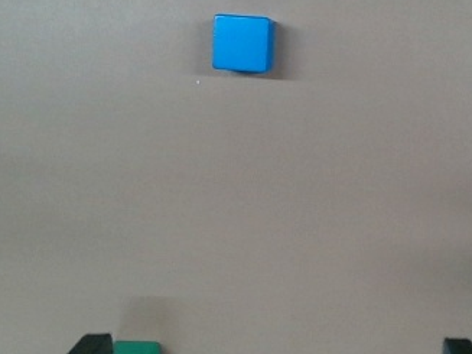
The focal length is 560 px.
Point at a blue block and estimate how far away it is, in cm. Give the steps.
Pixel: (241, 38)
Edge pixels: (214, 42), (273, 45)
Apparent span = sqrt((273 - 214)^2 + (45 - 42)^2) = 59 px
Real span ≈ 5.3 cm
Depth = focal length * real span / apparent span = 560 * 5.3 / 59 = 50.3 cm
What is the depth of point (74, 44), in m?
0.558
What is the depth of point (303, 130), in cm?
56.5
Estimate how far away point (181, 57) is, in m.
0.557
